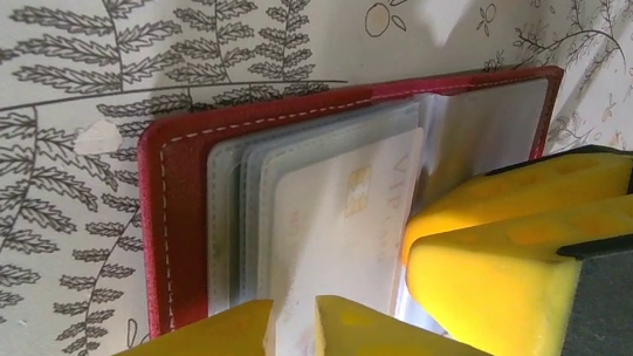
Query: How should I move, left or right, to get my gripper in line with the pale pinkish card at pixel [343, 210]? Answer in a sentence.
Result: Relative to the end effector, the pale pinkish card at pixel [343, 210] falls on the right.
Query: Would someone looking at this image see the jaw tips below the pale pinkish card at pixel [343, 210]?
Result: Yes.
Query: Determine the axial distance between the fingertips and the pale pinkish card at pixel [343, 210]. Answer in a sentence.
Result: The approach depth from the fingertips to the pale pinkish card at pixel [343, 210] is about 2.0 cm.
